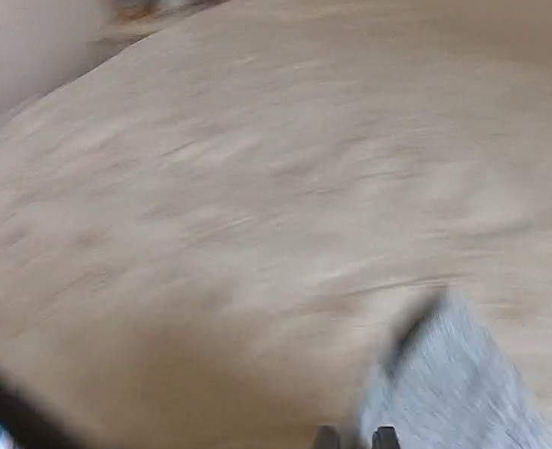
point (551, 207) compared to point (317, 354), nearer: Point (317, 354).
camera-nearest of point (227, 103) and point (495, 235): Point (495, 235).
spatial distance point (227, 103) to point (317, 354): 0.580m.
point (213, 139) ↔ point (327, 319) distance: 0.423m.
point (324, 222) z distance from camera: 0.579m.
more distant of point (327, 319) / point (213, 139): Point (213, 139).
